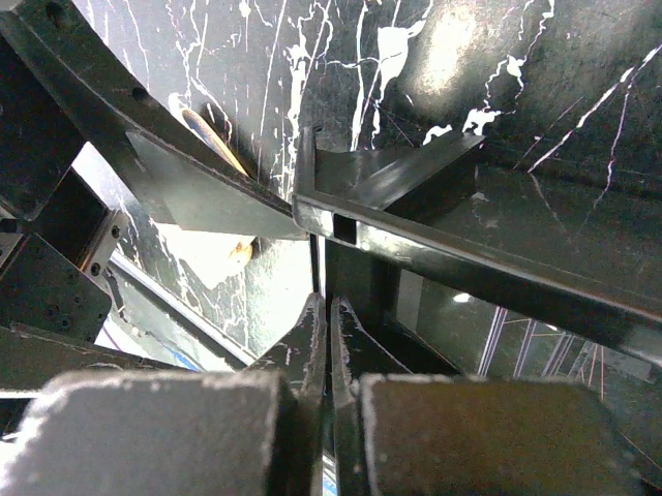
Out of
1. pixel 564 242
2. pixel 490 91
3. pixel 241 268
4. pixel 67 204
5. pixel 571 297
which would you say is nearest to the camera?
pixel 571 297

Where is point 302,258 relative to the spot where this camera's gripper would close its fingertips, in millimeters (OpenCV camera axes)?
(-18, -16, 92)

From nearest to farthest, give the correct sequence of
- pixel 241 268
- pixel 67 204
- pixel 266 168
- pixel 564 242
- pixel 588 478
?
pixel 588 478 → pixel 564 242 → pixel 67 204 → pixel 266 168 → pixel 241 268

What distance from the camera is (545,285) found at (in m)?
0.072

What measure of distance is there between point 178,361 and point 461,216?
17.22 inches

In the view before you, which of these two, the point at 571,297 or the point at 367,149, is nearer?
the point at 571,297

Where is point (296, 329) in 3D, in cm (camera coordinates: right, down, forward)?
(-1.0, 2.0, 10.7)

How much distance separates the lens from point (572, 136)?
0.127 metres

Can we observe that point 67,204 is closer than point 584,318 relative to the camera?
No

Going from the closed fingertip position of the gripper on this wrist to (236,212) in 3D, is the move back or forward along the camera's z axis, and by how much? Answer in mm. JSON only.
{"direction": "forward", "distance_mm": 20}

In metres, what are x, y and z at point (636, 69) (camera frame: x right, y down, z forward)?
(0.083, -0.051, 0.111)

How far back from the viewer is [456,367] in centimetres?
18.7

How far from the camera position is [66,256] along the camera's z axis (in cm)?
16.3

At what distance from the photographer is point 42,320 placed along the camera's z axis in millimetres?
138

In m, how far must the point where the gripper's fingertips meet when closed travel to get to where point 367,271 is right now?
0.019

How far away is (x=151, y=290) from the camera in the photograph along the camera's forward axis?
42.6 centimetres

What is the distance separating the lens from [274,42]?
0.599ft

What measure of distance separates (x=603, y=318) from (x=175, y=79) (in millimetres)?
249

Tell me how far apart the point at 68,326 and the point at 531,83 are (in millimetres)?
182

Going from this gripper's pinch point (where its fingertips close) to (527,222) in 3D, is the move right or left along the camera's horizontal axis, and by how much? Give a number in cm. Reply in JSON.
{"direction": "right", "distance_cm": 5.0}

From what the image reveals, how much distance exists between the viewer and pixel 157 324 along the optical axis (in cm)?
45.6

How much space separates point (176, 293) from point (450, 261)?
0.354 metres

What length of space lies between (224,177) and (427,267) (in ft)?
0.321

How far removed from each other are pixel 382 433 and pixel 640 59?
13.0 centimetres

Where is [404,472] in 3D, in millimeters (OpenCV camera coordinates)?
(5, 16, 30)

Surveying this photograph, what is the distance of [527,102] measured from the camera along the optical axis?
0.430 feet

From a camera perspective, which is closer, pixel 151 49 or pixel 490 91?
pixel 490 91
